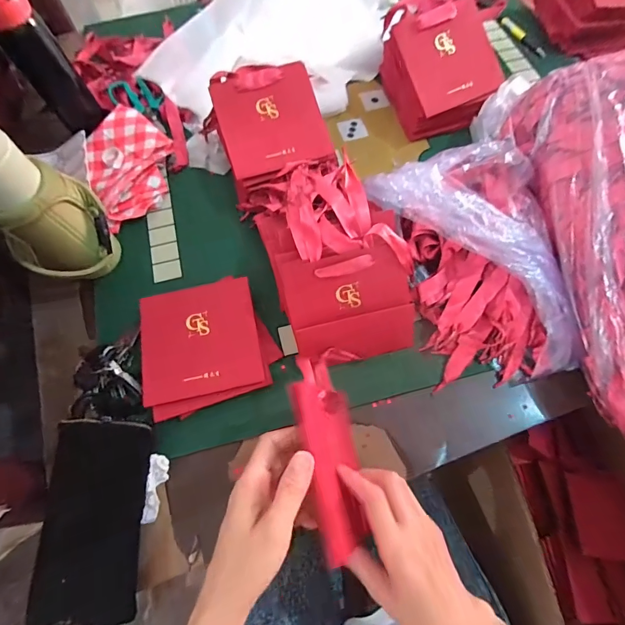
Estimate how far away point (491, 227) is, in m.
0.408
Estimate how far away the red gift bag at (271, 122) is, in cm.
52.5
